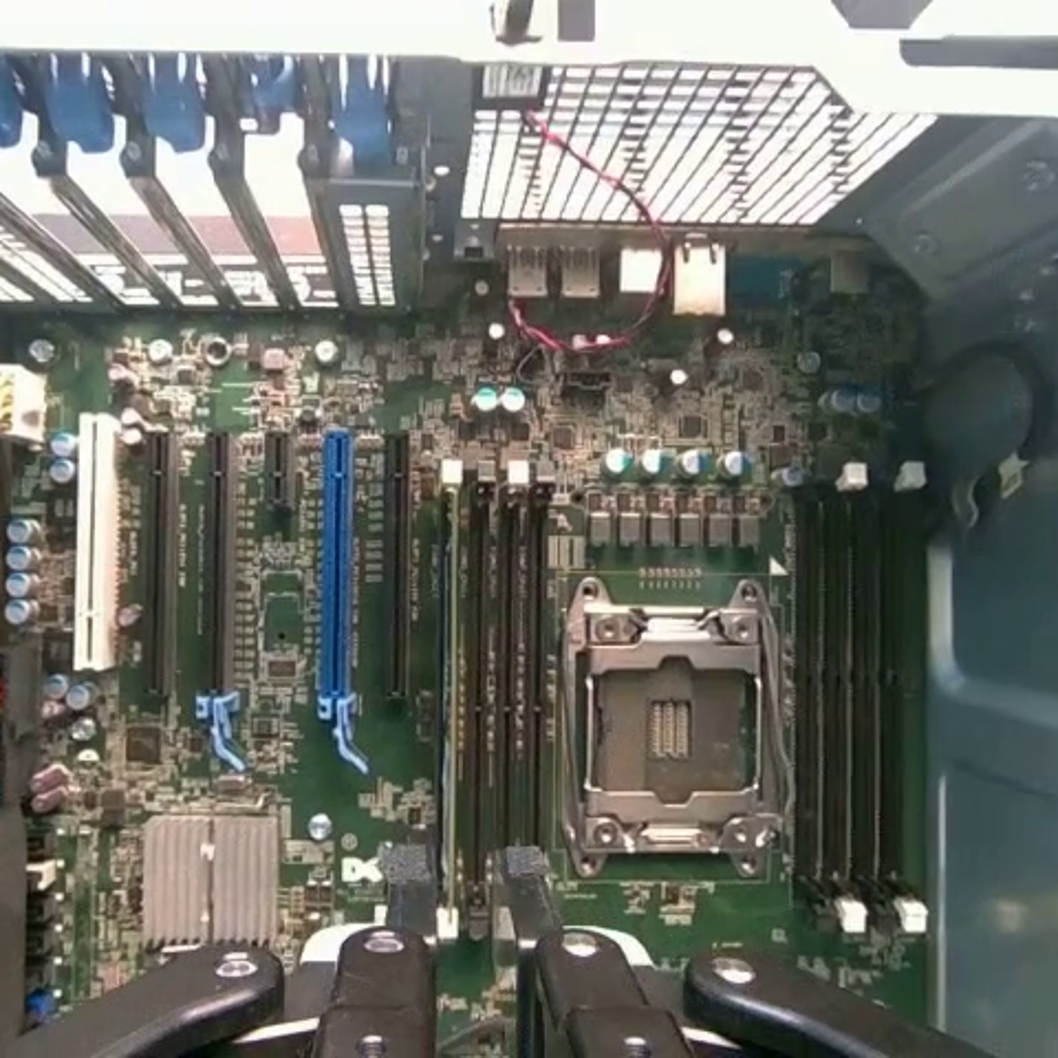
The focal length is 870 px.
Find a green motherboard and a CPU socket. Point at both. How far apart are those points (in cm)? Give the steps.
Green motherboard: at (373, 516), depth ≈ 30.4 cm
CPU socket: at (673, 721), depth ≈ 30.1 cm
Offset across the image ≈ 12.6 cm
Depth offset = 30.4 - 30.1 = 0.3 cm
Total distance = √(offset across the image² + depth offset²) = √(12.6² + 0.3²) = 12.6 cm
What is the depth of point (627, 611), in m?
0.30
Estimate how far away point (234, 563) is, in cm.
30.3
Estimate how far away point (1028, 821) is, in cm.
25.5
